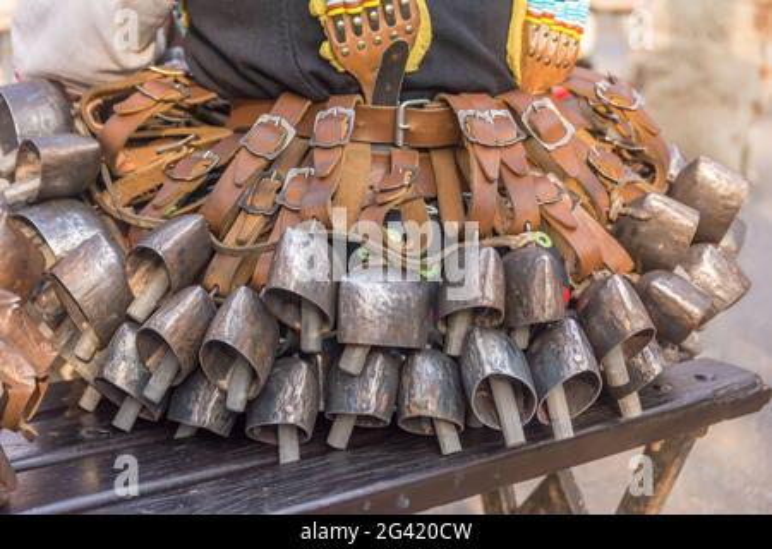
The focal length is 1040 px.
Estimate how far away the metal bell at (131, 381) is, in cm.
131.2
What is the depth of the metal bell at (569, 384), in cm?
132.0
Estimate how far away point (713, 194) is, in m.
1.582
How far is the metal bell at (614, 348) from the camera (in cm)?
133.4
